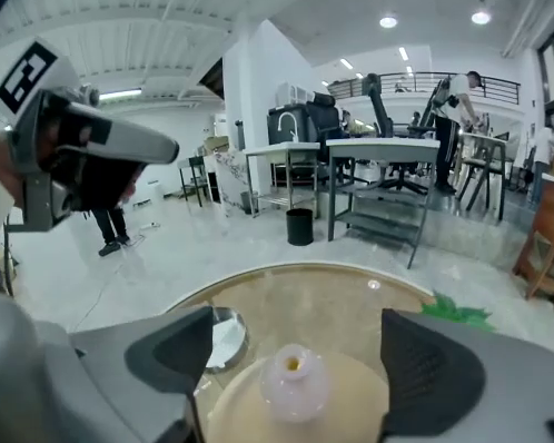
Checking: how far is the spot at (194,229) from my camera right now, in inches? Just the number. 74.5
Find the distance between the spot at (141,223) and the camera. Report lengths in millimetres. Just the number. 2427
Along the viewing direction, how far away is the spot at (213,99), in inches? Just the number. 171.0
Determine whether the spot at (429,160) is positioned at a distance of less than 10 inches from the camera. no
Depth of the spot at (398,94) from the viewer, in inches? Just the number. 157.8
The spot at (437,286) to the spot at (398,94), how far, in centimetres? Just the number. 646.3
